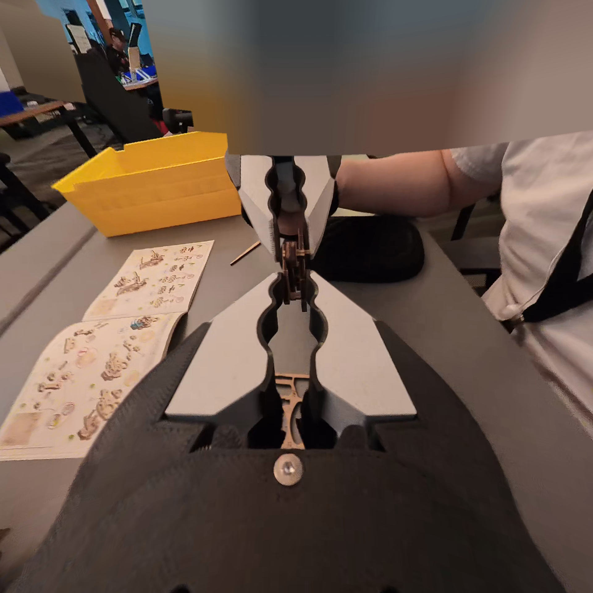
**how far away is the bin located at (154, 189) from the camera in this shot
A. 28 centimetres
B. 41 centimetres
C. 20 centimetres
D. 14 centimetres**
B

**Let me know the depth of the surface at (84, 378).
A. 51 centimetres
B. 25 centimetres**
B

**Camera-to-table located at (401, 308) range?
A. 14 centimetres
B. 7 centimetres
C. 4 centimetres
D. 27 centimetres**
D

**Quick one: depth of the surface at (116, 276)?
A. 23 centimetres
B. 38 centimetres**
B

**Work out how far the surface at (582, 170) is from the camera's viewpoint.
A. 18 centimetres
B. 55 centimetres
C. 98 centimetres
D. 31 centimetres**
A

